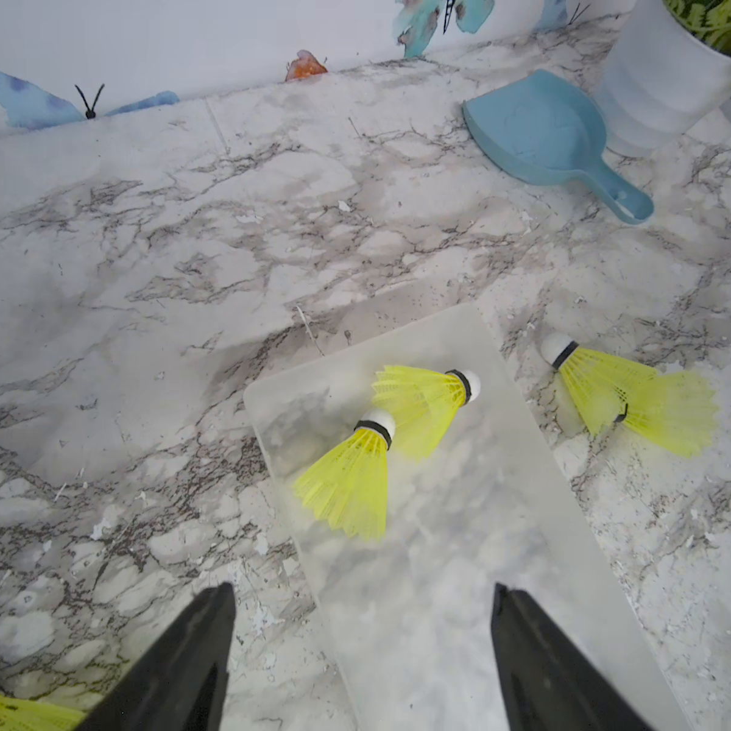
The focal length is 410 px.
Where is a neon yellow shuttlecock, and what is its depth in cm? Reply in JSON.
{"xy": [421, 394], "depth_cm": 27.5}
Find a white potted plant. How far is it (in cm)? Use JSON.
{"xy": [689, 52], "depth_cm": 34.2}
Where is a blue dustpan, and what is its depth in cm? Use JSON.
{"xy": [535, 123], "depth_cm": 43.1}
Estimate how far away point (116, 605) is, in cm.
24.9
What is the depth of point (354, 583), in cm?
27.4
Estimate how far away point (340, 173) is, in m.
0.375
